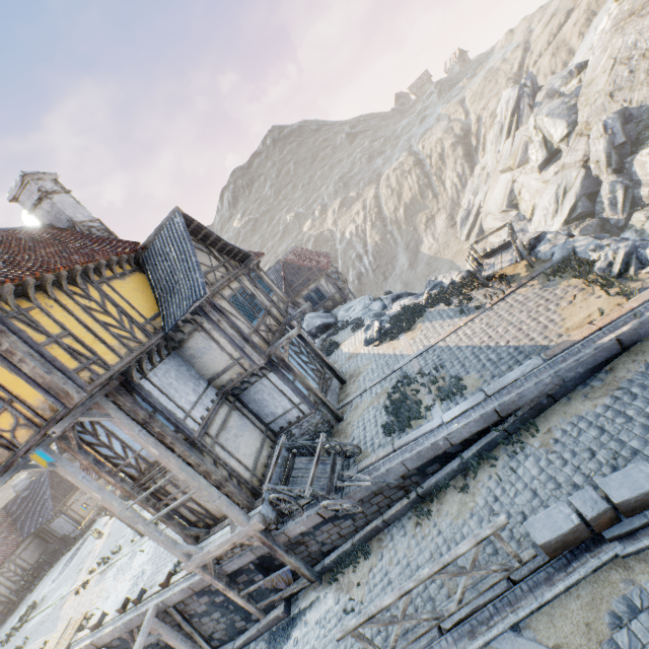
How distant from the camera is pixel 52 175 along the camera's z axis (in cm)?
1301

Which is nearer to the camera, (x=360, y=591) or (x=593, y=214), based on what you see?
(x=360, y=591)

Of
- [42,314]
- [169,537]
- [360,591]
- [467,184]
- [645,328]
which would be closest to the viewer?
[645,328]

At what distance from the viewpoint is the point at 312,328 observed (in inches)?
927

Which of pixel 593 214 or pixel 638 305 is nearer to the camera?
pixel 638 305

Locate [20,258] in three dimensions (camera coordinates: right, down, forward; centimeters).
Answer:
(-844, -185, 902)

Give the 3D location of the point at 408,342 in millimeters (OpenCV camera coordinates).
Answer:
(3666, 778, 14219)

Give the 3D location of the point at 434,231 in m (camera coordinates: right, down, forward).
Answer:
(15.87, -13.39, 46.81)

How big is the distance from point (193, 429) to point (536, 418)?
32.2 ft

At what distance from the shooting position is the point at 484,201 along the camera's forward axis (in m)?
39.7

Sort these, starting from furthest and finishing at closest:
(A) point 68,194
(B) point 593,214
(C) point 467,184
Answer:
(C) point 467,184 → (B) point 593,214 → (A) point 68,194

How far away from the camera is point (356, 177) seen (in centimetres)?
7562

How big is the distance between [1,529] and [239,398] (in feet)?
104

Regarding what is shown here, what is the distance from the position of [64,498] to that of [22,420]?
2789cm

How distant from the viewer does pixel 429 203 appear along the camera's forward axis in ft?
165

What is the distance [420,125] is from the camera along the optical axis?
72.4m

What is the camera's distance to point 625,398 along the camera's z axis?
7.04m

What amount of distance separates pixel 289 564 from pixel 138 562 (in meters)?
10.3

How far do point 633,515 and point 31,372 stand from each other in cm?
1151

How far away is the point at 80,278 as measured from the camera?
938cm

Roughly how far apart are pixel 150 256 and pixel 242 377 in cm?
577

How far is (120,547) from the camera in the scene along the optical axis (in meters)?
18.9

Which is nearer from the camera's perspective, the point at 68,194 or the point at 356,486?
the point at 356,486
